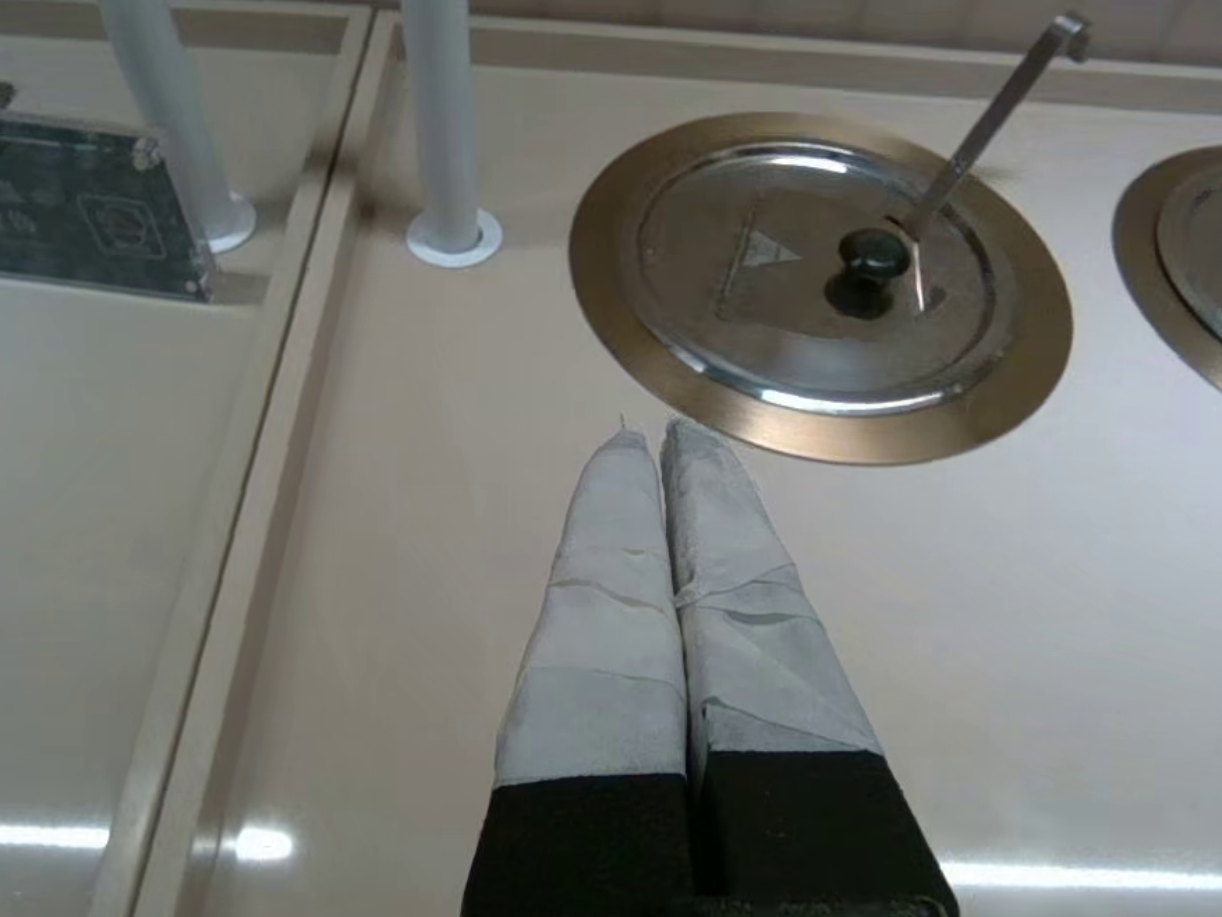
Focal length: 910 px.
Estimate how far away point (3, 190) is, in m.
0.458
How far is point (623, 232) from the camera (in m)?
0.552
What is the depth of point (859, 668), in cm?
41.1
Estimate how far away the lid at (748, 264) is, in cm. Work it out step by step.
True size ≈ 29.7 cm
Opposite edges: (580, 208), (1060, 368)
Size in the image = √((1060 − 580)² + (368 − 208)²) = 506 px
Distance = focal length × true size ÷ size in the image = 910 × 29.7 ÷ 506 = 53.4 cm
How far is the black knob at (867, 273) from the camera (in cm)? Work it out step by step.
True size ≈ 5.4 cm
Opposite edges: (855, 316), (882, 228)
Size in the image = √((882 − 855)² + (316 − 228)²) = 92 px
Distance = focal length × true size ÷ size in the image = 910 × 5.4 ÷ 92 = 53.4 cm
